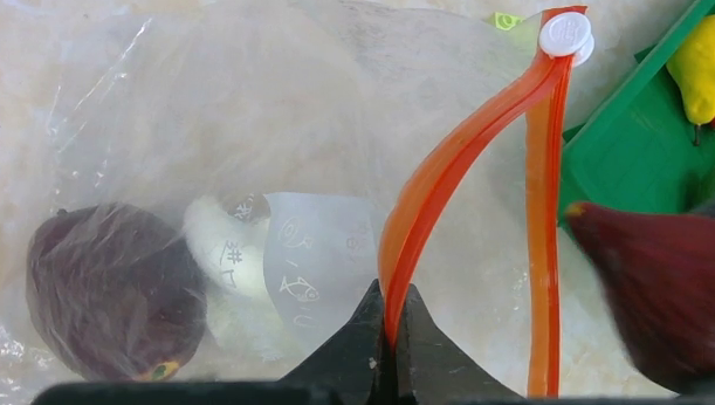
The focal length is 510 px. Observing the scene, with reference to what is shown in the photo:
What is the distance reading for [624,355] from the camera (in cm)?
38.4

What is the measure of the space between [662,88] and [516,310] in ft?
0.882

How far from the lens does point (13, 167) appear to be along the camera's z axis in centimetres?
27.7

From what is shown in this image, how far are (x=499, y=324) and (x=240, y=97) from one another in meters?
0.233

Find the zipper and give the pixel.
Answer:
(451, 156)

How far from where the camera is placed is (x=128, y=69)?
0.307m

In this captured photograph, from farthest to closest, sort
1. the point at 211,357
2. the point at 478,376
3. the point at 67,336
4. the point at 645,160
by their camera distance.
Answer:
the point at 645,160
the point at 211,357
the point at 67,336
the point at 478,376

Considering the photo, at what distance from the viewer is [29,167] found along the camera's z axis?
0.919 ft

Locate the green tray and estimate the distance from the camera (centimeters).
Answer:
(639, 148), 43.1 centimeters

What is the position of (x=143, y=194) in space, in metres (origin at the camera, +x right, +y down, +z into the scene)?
(-0.120, -0.004, 0.294)

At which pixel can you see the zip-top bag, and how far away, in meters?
[240, 89], 0.326 meters

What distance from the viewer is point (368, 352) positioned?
9.0 cm

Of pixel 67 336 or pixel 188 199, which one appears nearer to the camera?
pixel 67 336

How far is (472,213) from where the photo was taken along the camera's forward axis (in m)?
0.364

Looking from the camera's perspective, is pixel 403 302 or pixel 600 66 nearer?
pixel 403 302

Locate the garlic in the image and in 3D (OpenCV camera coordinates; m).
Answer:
(222, 260), at (-0.075, 0.033, 0.287)

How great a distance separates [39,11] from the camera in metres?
0.298

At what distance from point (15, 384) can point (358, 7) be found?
306 millimetres

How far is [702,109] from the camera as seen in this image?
1.421 feet

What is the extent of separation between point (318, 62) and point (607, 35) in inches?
10.90

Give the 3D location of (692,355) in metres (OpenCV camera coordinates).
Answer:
(0.082, 0.037, 0.116)
